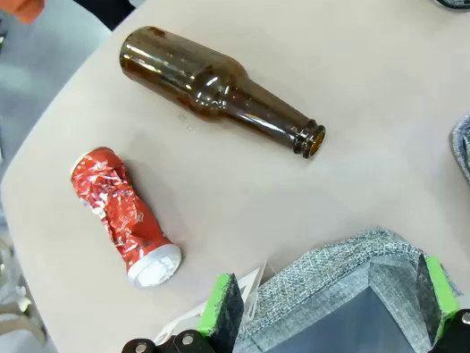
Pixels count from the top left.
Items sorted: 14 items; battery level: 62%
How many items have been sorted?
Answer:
14 items
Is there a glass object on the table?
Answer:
Yes, there is.
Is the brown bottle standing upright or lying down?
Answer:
Lying on its side.
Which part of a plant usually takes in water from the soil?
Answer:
The roots.
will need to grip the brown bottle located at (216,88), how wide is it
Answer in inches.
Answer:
About 1.9 inches.
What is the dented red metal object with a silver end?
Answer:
A drink can.
